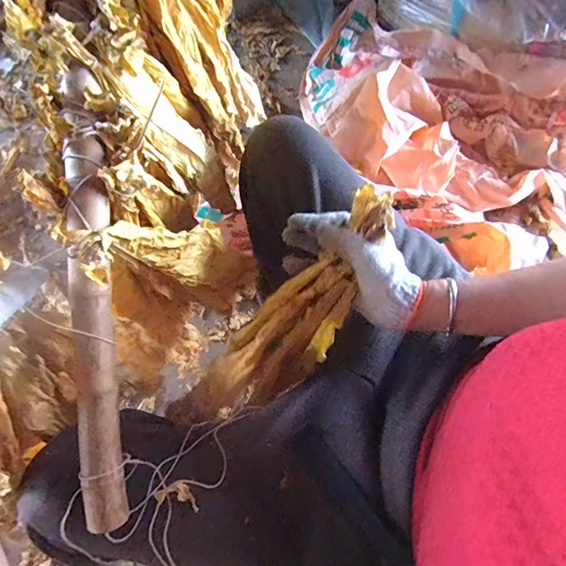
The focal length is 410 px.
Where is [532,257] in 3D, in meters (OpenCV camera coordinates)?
(0.553, -0.056, 0.906)

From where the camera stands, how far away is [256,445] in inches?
17.10

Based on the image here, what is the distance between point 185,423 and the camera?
0.493 meters

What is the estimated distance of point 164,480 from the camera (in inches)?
15.56

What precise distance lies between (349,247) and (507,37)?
2.893 ft

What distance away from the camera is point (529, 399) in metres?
0.255

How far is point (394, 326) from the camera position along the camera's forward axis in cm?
41.1

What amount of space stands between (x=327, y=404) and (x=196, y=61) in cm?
44.9

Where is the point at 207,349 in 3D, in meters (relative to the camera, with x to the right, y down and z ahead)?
(-0.170, 0.150, 0.918)

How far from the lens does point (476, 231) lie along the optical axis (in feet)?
2.470

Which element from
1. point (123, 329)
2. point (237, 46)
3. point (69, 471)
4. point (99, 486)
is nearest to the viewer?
point (99, 486)

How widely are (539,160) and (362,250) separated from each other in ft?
2.716

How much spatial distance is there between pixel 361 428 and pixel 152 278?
0.928 ft

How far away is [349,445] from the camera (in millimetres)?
427

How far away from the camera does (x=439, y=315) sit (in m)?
0.407

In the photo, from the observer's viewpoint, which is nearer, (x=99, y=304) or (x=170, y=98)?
(x=99, y=304)

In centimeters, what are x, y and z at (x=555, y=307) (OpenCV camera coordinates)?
(25.0, 2.2, 37.5)

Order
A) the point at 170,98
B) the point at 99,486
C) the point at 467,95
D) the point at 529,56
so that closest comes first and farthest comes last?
the point at 99,486 < the point at 170,98 < the point at 529,56 < the point at 467,95

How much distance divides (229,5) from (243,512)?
3.017ft

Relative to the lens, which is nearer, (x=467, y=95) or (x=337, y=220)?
(x=337, y=220)

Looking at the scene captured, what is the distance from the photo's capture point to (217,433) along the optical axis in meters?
0.437

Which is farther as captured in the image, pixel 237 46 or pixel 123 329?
pixel 237 46

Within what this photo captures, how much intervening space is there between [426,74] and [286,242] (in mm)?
838
